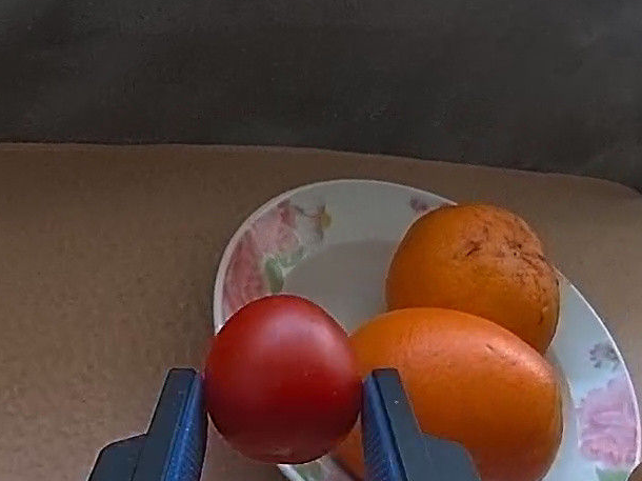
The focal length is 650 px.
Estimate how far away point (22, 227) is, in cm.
23.2
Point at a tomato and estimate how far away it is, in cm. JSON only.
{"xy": [284, 378], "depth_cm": 11.1}
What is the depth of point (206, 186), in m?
0.280
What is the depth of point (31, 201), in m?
0.240
